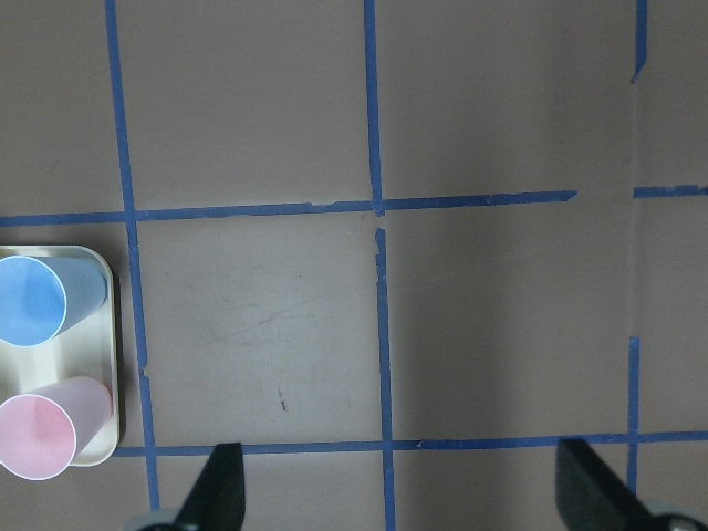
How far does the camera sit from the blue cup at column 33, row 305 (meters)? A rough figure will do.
0.47 m
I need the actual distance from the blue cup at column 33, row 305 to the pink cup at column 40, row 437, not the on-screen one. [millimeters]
123 mm
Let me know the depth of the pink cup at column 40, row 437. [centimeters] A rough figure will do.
48 cm
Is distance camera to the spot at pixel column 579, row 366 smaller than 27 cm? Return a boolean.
False
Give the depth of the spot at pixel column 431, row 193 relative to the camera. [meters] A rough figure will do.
0.48 m
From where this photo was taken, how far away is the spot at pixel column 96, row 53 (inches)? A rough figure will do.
19 in
